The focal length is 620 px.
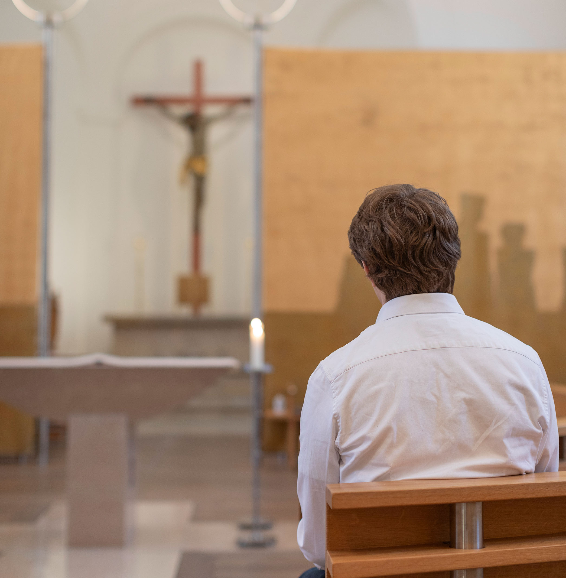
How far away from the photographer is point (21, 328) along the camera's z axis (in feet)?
14.1

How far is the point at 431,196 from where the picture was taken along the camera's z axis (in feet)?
3.56

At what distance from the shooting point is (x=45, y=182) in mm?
4383

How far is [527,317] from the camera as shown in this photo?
169 inches

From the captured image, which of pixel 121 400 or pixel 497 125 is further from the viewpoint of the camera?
pixel 497 125

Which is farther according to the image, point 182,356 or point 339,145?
point 182,356

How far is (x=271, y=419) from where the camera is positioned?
4324 millimetres

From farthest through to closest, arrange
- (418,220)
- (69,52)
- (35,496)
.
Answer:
(69,52) > (35,496) > (418,220)

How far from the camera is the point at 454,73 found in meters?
4.35

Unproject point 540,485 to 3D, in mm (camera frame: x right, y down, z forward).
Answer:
(388, 295, 934)

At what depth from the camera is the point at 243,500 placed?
3.41 metres

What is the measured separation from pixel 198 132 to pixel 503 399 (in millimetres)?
5133

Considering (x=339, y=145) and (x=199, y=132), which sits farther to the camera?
(x=199, y=132)

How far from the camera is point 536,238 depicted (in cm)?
430

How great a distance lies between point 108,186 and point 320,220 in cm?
224

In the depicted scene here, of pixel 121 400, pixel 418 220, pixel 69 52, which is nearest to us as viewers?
pixel 418 220

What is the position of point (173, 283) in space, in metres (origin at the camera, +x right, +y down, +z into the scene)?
(-1.01, -0.05, 5.73)

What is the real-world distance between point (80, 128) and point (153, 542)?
3.86m

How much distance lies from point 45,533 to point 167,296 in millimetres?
3043

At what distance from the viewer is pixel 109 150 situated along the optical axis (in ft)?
18.3

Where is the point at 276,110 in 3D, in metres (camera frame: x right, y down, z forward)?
(-0.05, -1.25, 4.34)

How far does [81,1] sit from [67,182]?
56.7 inches

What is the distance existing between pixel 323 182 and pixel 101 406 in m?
2.37
